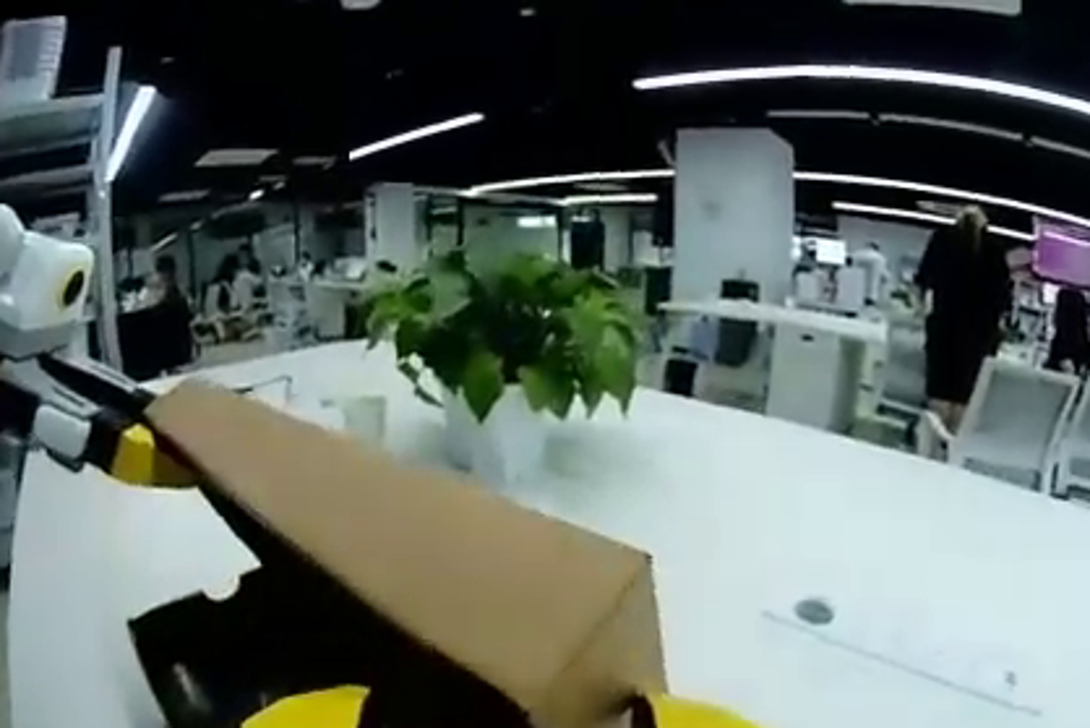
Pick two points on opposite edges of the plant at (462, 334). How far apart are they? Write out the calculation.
Physical size: about 33.8 cm
Endpoints: (367, 331), (633, 341)
Size in pixels = sqrt((633 - 367)^2 + (341 - 331)^2) = 266 px
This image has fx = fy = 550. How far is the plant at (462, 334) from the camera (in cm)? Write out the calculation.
Depth = focal length * physical size / size in pixels = 550 * 33.8 / 266 = 69.9 cm
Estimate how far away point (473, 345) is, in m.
0.64
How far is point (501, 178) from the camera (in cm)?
573.7
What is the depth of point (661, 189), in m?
5.39
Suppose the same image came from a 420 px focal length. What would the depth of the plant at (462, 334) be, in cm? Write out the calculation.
Depth = focal length * physical size / size in pixels = 420 * 33.8 / 266 = 53.4 cm
